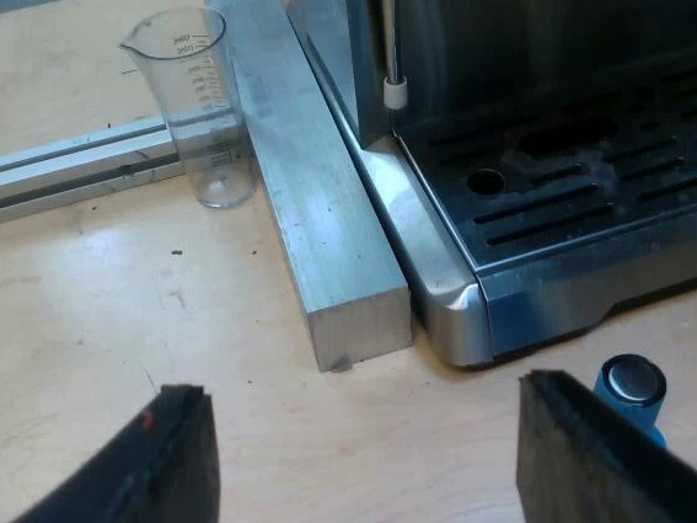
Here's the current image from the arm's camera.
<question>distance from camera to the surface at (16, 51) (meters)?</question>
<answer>0.617</answer>
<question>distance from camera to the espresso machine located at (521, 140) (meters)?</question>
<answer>0.406</answer>
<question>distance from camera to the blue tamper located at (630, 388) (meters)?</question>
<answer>0.286</answer>
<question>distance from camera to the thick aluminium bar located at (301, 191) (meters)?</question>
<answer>0.401</answer>
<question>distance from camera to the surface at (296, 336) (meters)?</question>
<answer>0.400</answer>
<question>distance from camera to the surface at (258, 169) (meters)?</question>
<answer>0.433</answer>
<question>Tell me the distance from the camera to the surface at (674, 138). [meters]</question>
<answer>0.393</answer>
